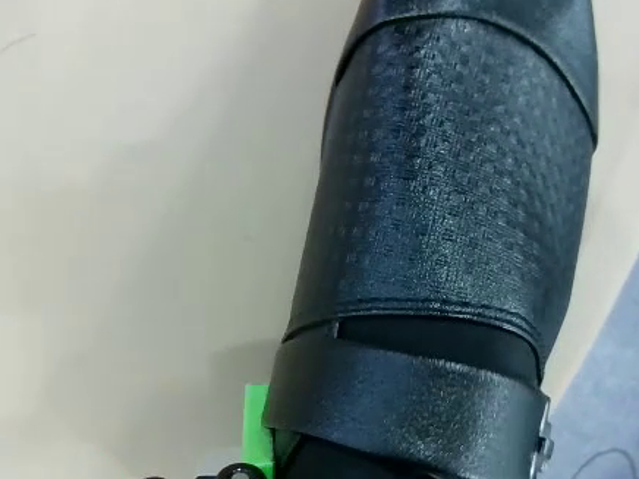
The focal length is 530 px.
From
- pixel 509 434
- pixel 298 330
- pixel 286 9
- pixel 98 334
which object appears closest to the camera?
pixel 509 434

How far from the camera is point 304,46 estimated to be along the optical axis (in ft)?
0.545

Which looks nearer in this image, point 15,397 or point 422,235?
point 422,235

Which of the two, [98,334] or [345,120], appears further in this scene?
[98,334]

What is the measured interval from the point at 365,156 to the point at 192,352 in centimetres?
10.8

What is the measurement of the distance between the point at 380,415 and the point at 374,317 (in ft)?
0.078

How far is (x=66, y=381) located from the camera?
19.3 cm

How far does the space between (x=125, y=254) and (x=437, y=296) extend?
117mm

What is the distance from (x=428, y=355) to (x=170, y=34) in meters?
0.129

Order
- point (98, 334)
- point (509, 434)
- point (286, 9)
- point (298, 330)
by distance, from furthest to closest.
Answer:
point (98, 334) > point (286, 9) > point (298, 330) > point (509, 434)

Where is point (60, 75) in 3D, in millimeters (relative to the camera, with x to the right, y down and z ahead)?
(-88, -58, 163)

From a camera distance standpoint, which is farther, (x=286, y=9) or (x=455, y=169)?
(x=286, y=9)

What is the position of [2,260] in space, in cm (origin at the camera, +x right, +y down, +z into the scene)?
(-12.1, 0.7, 17.8)

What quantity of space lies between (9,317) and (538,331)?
0.187 metres

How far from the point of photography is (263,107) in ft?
0.560

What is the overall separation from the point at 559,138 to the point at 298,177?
8.6 centimetres

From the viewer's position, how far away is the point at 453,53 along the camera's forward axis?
4.88 inches

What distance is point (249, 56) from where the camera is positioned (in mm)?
166

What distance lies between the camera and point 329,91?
170 mm

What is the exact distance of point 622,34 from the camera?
0.554ft

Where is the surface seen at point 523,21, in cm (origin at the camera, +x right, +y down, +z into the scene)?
(5.5, -5.8, 12.7)

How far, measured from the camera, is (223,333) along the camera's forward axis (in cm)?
19.1

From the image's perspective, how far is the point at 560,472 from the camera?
133.6 cm
